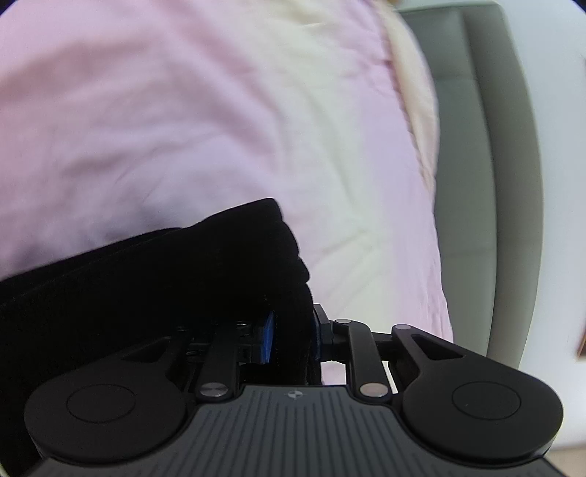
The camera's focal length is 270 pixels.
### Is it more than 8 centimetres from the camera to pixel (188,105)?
yes

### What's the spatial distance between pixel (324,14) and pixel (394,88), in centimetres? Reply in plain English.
The real-world distance between pixel (324,14) and pixel (394,88) is approximately 28.7 centimetres.

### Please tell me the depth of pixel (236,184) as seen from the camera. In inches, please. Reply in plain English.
Pixel (236,184) lies at roughly 7.7 inches from the camera.

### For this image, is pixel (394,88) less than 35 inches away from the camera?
yes

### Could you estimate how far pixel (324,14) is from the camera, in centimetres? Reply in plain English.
From the lens, pixel (324,14) is about 27.9 centimetres away.

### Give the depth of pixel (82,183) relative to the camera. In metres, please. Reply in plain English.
Measured from the camera, pixel (82,183) is 0.110 metres away.

